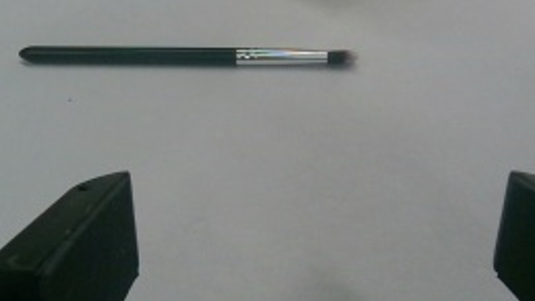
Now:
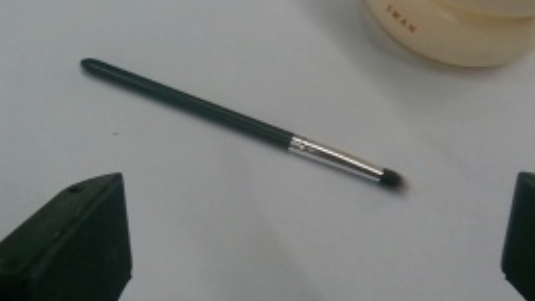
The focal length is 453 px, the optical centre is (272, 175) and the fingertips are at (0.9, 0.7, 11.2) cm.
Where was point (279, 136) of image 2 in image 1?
[224, 54]
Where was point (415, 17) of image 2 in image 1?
out of view
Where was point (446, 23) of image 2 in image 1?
out of view
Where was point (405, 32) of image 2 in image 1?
out of view
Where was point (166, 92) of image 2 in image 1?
[110, 53]
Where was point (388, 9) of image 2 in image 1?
out of view
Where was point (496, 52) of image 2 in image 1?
out of view
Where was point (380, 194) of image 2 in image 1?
[331, 76]
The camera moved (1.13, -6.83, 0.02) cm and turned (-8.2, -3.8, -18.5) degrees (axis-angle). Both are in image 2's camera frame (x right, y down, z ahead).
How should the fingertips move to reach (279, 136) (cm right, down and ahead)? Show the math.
Same point in image 1: (224, 54)
Lens distortion: small
Corrected for the turn = (224, 54) rotated by (8.2, 3.8, 18.5) degrees = (306, -22)
Disparity in y = -22 - 136 = -158 px
Pixels from centre = -22 - 175 = -197 px
Depth = (focal length · move down - pixels from centre · move ahead) / disparity = (453 · (-6.83) - (-197) · 0.02) / (-158) = (-3093.99 - (-3.94)) / (-158) = -3090.05 / (-158) = 19.6 cm
Right of the camera = (x - centre x) · depth / focal length = (279 - 272) · 19.6 / 453 = 0.3 cm
Down from the camera = (y - centre y) · depth / focal length = (136 - 175) · 19.6 / 453 = -1.7 cm
From the fingertips = (right, down, depth) - fingertips = (0.3, -1.7, 19.6) - (0.9, 0.7, 11.2) = (-0.6, -2.4, 8.4) cm
Is that point where the fingertips would close? no
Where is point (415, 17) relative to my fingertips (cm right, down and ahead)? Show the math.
Same point in image 1: out of view, so can't triangulate
Depth by eye ≈ 20.2 cm
Right of the camera = (x - centre x) · depth / focal length = (415 - 272) · 20.2 / 453 = 6.4 cm
Down from the camera = (y - centre y) · depth / focal length = (17 - 175) · 20.2 / 453 = -7.0 cm
From the fingertips = (right, down, depth) - fingertips = (6.4, -7.0, 20.2) - (0.9, 0.7, 11.2) = (5.5, -7.7, 9.0) cm
Is that point where the fingertips would close? no
